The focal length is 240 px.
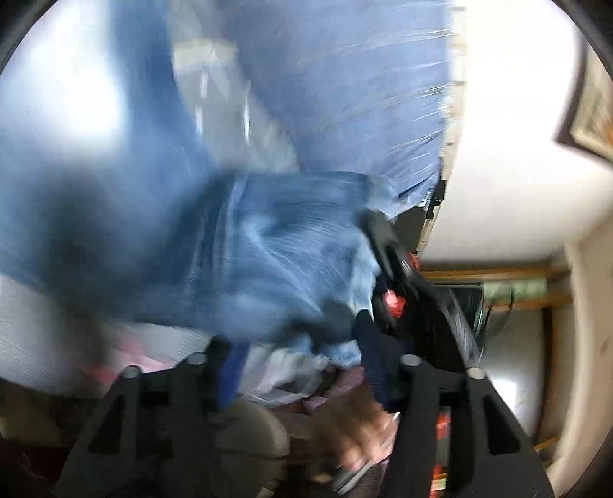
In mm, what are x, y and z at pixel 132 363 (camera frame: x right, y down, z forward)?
(-156, 101, 155)

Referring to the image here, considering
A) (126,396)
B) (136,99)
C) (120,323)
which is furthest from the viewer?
(120,323)

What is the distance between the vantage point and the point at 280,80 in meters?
0.33

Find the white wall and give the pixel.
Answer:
(498, 153)

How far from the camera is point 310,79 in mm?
337

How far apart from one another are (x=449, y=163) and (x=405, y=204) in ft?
1.27

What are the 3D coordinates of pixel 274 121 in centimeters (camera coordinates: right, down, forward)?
(-5.6, -25.1, 40.1)

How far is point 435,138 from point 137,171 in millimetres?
655

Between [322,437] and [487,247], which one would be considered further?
[487,247]

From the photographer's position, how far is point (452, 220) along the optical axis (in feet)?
3.80

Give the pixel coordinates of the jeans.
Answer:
(287,268)

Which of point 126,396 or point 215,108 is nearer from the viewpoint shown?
point 126,396

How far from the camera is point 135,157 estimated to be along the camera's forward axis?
144 millimetres

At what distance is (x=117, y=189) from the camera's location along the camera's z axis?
137 millimetres

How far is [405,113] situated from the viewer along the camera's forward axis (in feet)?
1.40

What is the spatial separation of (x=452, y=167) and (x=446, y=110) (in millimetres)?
469

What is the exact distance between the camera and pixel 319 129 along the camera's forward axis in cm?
43.7

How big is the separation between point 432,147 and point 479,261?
4.174 ft

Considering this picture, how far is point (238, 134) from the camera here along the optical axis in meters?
0.30
